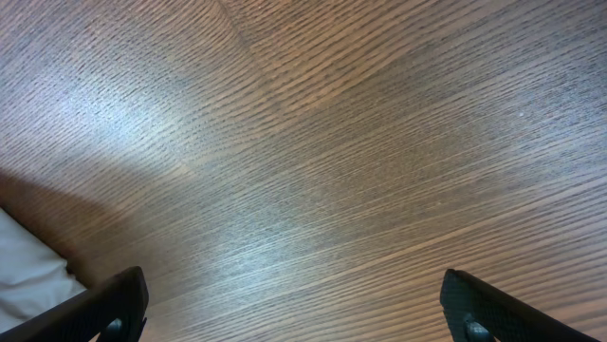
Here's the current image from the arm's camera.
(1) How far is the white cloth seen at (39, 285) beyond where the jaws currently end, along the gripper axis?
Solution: roughly 0.117 meters
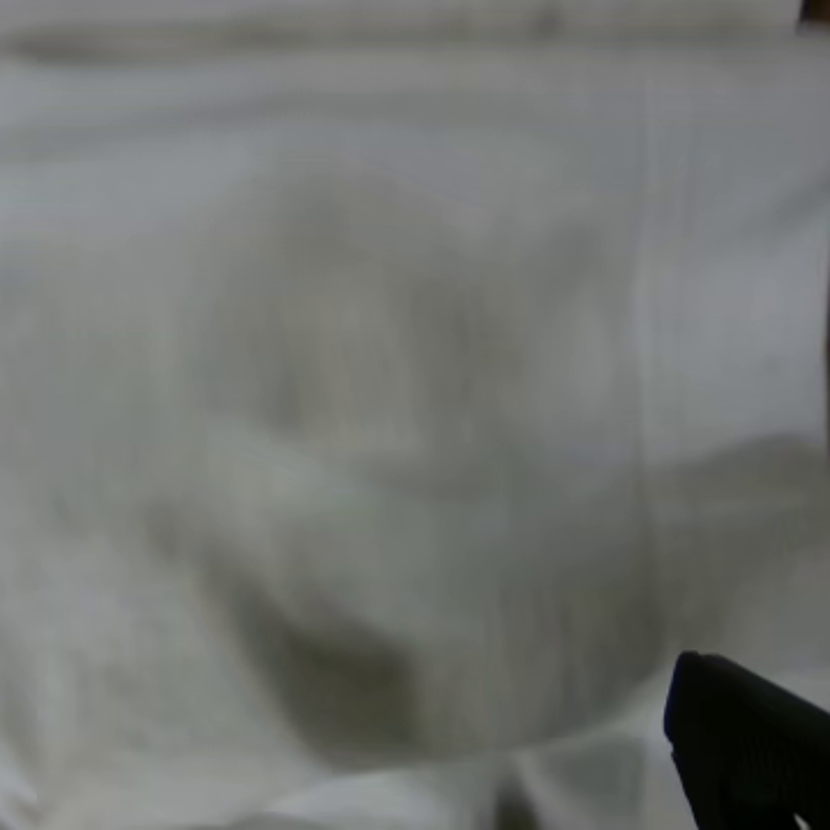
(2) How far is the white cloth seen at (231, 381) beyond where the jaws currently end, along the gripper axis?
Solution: roughly 0.047 meters
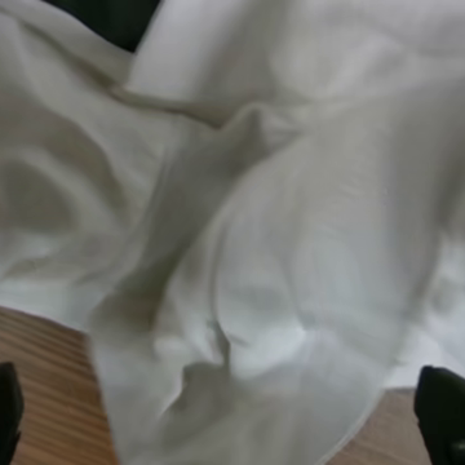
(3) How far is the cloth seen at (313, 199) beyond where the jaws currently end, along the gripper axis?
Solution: roughly 0.076 meters
